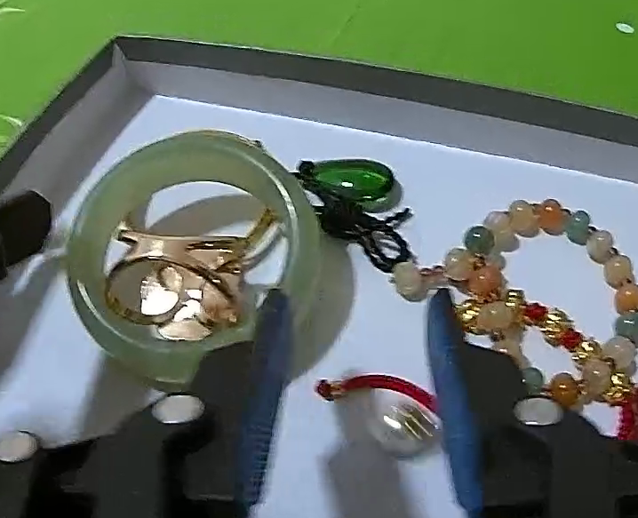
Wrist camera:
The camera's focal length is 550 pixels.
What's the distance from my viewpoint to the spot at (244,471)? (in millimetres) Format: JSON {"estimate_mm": 76}
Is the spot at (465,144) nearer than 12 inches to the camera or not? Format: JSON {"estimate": true}
